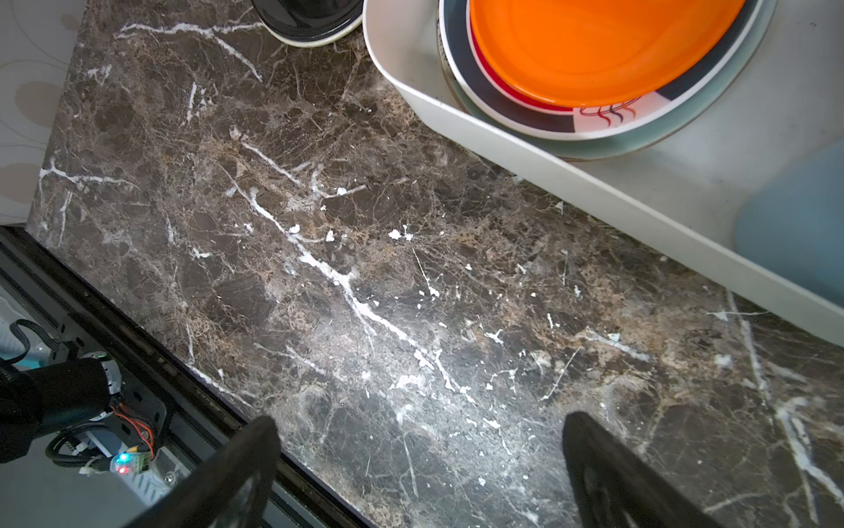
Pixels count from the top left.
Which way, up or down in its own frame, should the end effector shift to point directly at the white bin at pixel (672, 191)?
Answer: up
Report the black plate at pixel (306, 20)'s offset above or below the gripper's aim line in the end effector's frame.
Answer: up 14.8 cm
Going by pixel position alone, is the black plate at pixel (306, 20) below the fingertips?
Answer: no
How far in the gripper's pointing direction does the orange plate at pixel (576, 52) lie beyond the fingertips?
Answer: 15.3 cm
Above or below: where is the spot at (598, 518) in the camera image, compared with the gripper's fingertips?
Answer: below
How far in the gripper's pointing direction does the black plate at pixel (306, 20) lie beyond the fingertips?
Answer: 26.6 cm
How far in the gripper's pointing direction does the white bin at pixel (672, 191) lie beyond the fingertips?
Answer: 13.0 cm
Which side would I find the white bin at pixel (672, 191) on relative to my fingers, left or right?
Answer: right
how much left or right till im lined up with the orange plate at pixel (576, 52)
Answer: right 9.7 cm
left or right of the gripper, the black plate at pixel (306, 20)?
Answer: left
